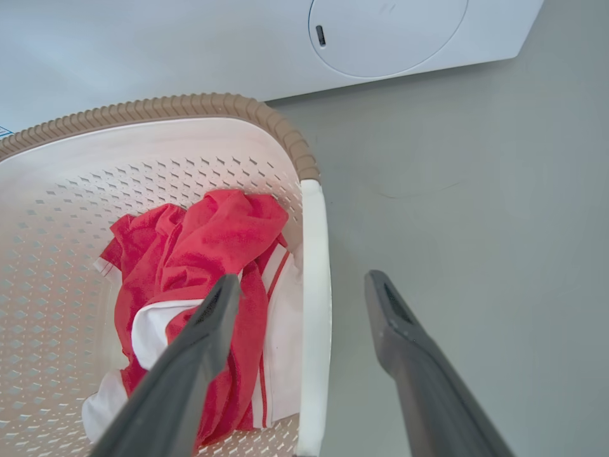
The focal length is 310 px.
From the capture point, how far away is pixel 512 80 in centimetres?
27.1

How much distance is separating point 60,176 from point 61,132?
0.044 meters

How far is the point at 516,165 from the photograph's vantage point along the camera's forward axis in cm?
25.5

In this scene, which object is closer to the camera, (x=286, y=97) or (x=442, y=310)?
(x=442, y=310)

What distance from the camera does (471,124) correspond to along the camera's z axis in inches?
10.82

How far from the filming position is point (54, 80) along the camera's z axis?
28.5 cm

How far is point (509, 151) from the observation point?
0.851 feet

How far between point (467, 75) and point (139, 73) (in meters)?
0.290

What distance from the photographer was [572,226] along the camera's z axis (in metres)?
0.230

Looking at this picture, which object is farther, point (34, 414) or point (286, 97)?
point (286, 97)

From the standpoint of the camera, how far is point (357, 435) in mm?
212

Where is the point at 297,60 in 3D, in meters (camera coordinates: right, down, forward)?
(-0.006, -0.139, 0.270)

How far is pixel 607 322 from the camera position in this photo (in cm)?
20.8

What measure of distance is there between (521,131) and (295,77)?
194 millimetres

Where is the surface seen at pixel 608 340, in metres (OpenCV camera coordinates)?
(0.210, 0.077, 0.205)

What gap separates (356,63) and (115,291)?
0.985 ft

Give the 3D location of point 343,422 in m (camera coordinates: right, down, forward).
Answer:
(0.029, 0.141, 0.216)

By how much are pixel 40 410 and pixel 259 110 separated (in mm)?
262

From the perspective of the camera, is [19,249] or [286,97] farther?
[286,97]

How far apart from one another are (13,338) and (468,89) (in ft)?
1.382

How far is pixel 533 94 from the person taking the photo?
0.858 ft
